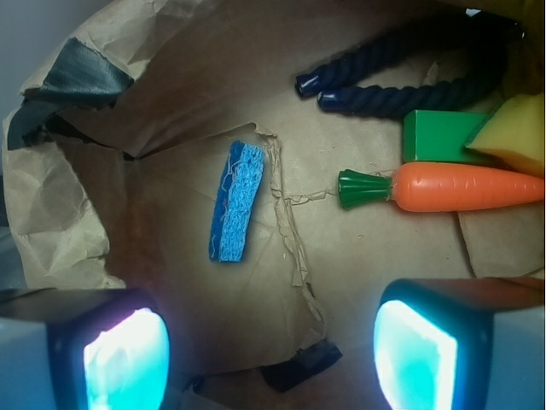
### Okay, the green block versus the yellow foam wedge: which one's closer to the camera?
the yellow foam wedge

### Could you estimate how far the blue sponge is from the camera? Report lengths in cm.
around 16.0 centimetres

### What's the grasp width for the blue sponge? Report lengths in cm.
around 2.1 centimetres

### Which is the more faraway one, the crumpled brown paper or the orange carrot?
the crumpled brown paper

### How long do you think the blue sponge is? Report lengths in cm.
around 6.9 centimetres

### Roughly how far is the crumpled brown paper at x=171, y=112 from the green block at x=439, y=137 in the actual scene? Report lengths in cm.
around 16.1 centimetres

